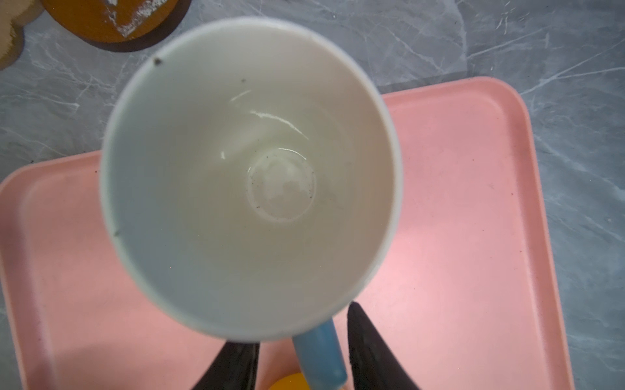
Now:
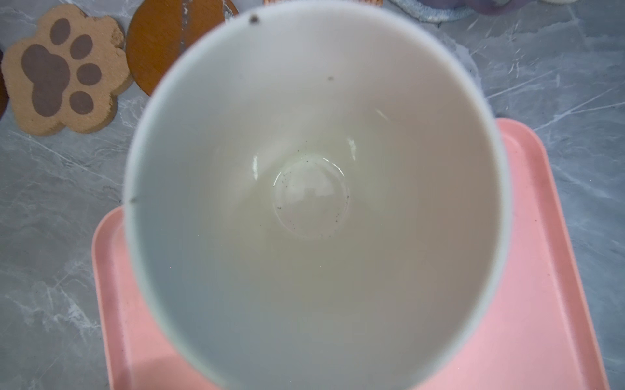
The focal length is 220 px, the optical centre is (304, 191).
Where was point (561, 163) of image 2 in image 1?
[542, 133]
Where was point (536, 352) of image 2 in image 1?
[502, 330]
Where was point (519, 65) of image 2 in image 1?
[507, 20]
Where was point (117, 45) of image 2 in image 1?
out of view
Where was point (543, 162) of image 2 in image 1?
[525, 130]
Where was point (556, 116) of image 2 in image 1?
[541, 81]
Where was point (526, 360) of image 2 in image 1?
[492, 339]
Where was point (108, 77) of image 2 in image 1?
[7, 2]
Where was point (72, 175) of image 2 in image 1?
out of view
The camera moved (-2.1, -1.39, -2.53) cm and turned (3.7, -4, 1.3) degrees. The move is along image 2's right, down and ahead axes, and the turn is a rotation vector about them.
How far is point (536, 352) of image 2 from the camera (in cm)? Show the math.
Match in image 1: (502, 330)
Lens distortion: small, but non-square pixels can throw off triangulation
Depth ≈ 17.6 cm
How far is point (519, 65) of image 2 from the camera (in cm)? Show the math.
Match in image 1: (507, 20)
Lens distortion: small, but non-square pixels can throw off triangulation
Depth ≈ 19.3 cm
